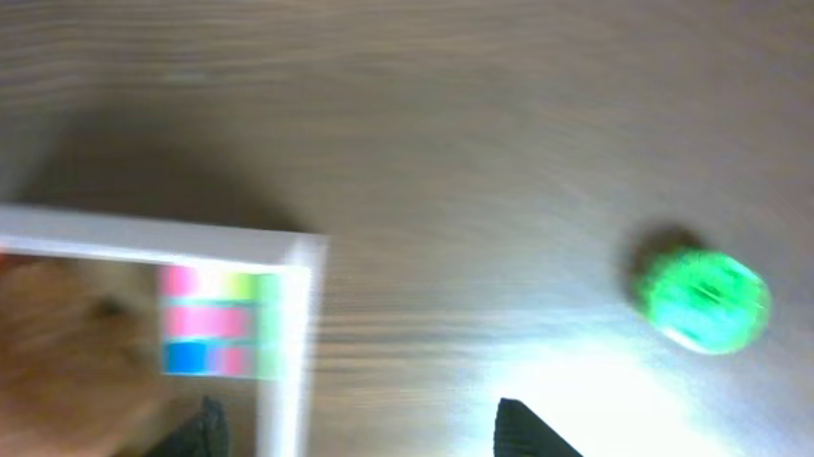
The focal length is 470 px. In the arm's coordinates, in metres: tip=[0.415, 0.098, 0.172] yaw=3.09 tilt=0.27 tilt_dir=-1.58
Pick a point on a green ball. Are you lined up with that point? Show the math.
Green ball: at (706, 301)
Going straight down, the gripper lands at: (354, 267)
Gap right in the picture ≈ 0.186 m
Gap up in the picture ≈ -0.012 m
Picture right, in the arm's axes = (cos(yaw), sin(yaw)) = (cos(3.09), sin(3.09)) = (-0.999, 0.052)
Picture up, in the arm's axes = (-sin(yaw), cos(yaw)) = (-0.052, -0.999)
Move = gap right · picture right + gap up · picture up = 0.186 · (-0.999, 0.052) + (-0.012) · (-0.052, -0.999) = (-0.185, 0.022) m
Target = tip + move = (0.415, 0.098) + (-0.185, 0.022) = (0.230, 0.120) m
Distance to move = √((-0.185)² + 0.022²) = 0.186 m
Lined up (within 0.02 m)? 0.186 ≥ 0.02, so no
